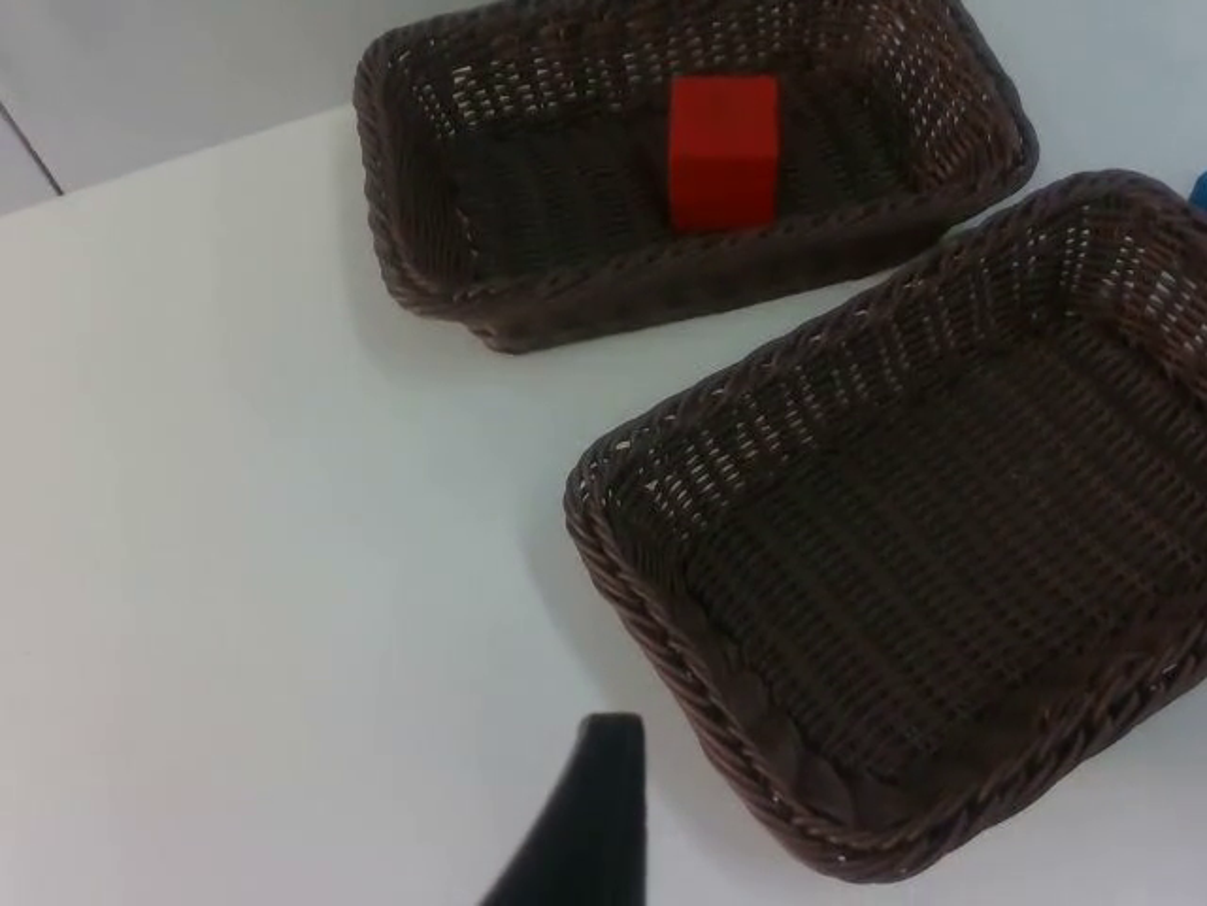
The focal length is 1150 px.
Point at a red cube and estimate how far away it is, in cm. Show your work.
Location: (723, 114)
Edges: (670, 153), (777, 153)
Apparent size = 777 - 670 = 107 px
Physical size ≈ 4.8 cm
Depth = focal length × physical size / apparent size = 1150 × 4.8 / 107 = 51.6 cm
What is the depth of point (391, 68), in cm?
57.1
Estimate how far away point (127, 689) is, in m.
0.485
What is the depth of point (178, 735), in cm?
47.3
